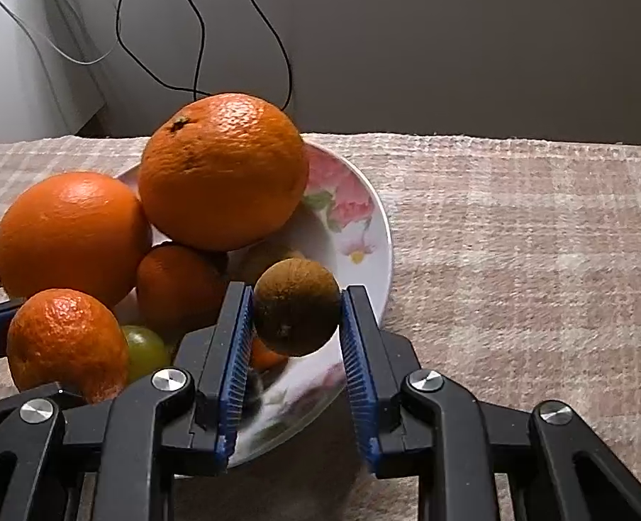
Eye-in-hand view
point [395, 119] z distance from camera:
55.3 cm
point [546, 237]/point [415, 54] closer to camera:
Point [546, 237]
point [189, 434] depth from viewpoint:
7.2 cm
lens-to-point [262, 256] distance:
16.9 cm
point [402, 268] depth:
18.9 cm
point [309, 292] observed depth:
11.3 cm
